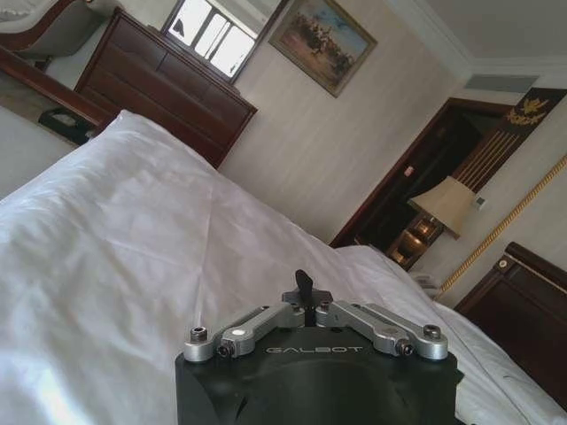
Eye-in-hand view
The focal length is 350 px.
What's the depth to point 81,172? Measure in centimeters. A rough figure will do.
73

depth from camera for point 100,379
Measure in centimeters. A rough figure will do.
36

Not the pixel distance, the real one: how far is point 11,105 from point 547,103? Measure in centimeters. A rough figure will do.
359

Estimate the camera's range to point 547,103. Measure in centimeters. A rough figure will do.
247

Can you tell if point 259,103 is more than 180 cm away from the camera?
Yes.

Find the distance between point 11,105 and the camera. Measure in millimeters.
2172

